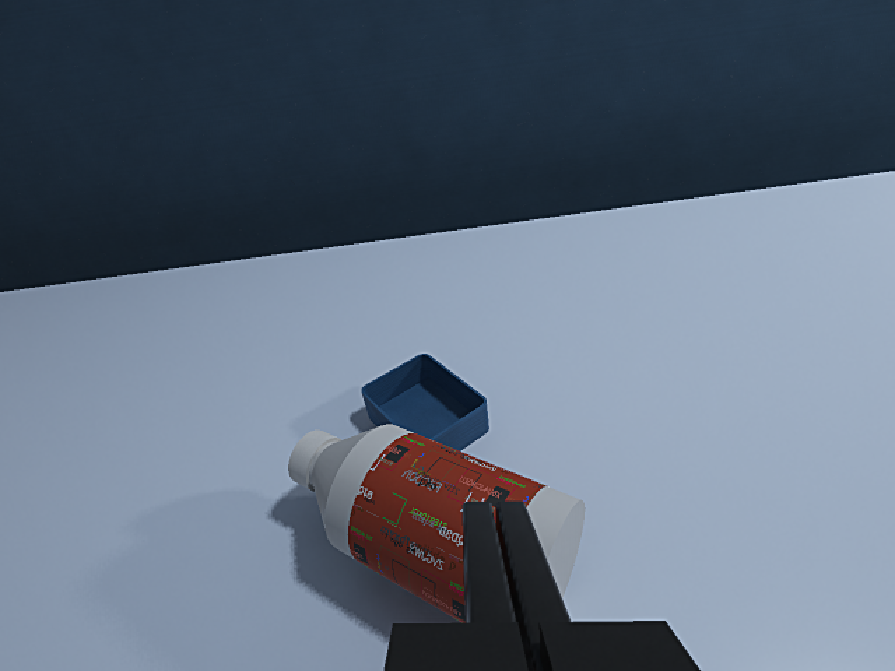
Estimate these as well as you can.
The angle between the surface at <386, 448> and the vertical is 82 degrees.
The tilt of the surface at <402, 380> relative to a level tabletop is 90 degrees.
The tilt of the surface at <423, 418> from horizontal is 0 degrees.
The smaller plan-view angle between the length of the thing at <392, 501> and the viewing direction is 54 degrees.
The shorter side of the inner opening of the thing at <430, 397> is 2.0in.
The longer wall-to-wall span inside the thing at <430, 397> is 2.6in.
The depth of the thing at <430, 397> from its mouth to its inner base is 0.9in.
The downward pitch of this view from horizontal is 36 degrees.
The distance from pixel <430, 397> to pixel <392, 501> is 5.4in.
